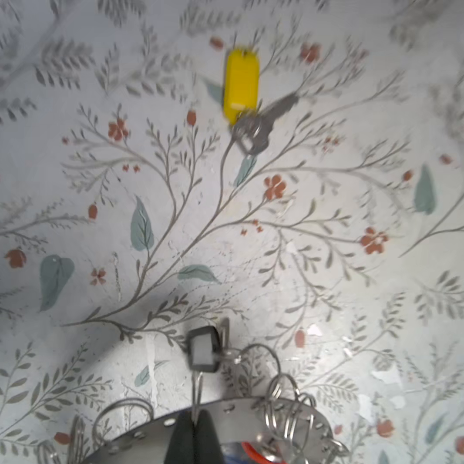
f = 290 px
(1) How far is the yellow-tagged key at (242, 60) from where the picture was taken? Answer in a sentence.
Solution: In this image, the depth of the yellow-tagged key at (242, 60) is roughly 190 mm.
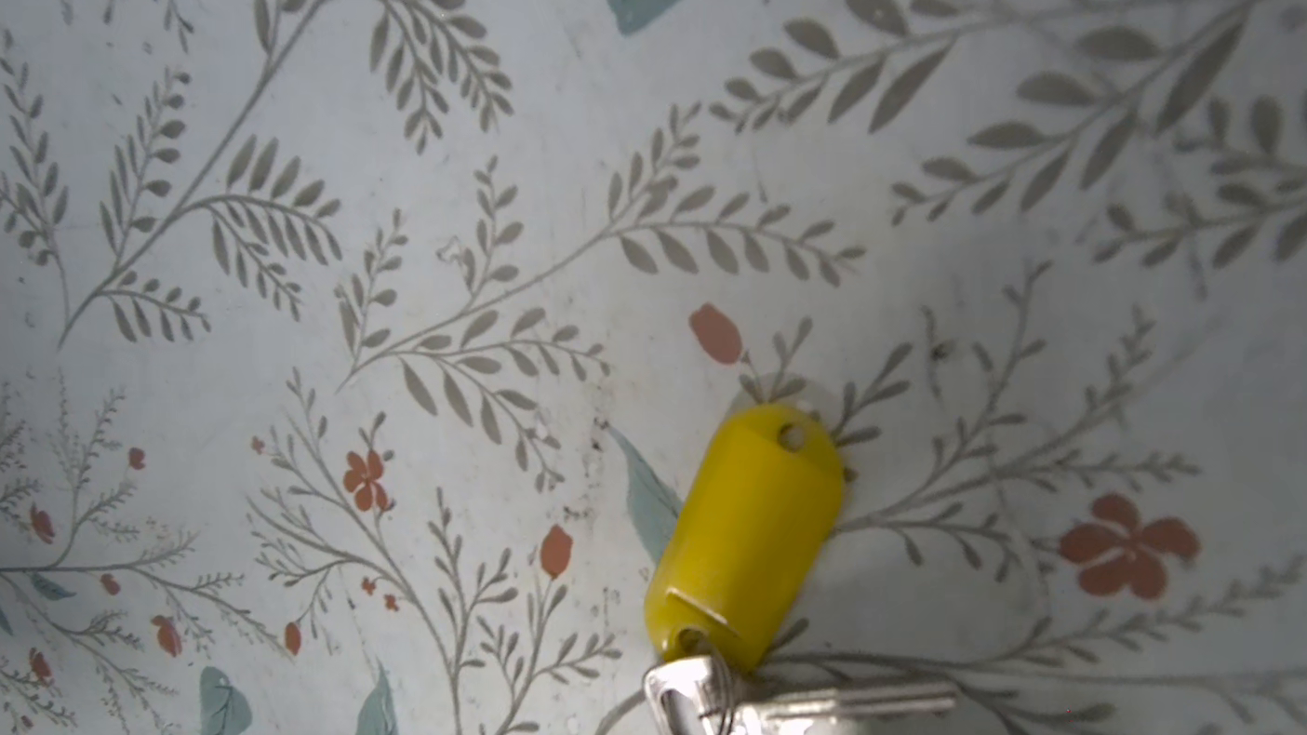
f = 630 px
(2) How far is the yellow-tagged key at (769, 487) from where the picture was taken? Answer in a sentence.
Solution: In this image, the depth of the yellow-tagged key at (769, 487) is roughly 95 mm.
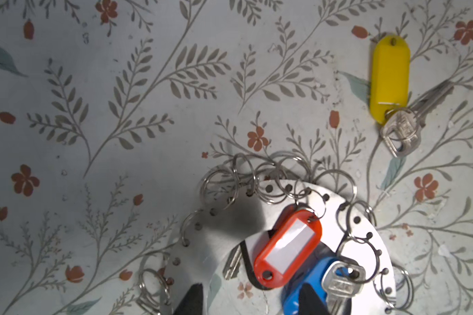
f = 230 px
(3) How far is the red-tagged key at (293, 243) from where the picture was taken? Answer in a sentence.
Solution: In this image, the depth of the red-tagged key at (293, 243) is roughly 130 mm.
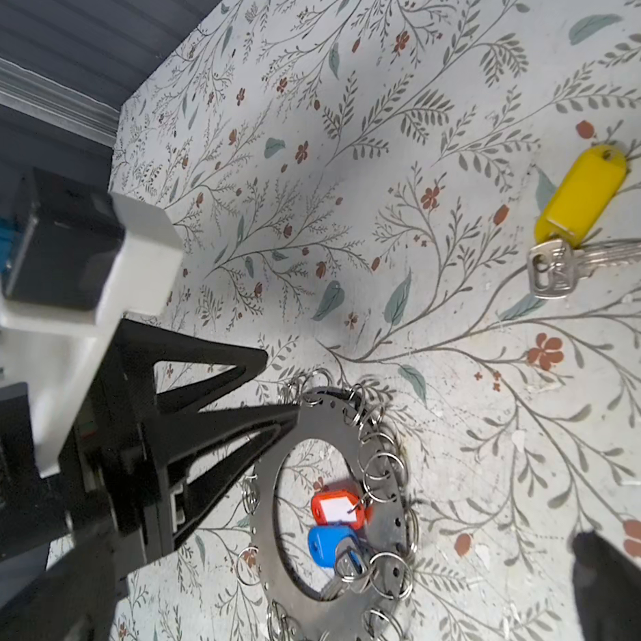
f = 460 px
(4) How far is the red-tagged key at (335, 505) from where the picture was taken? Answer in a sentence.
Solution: In this image, the depth of the red-tagged key at (335, 505) is roughly 278 mm.
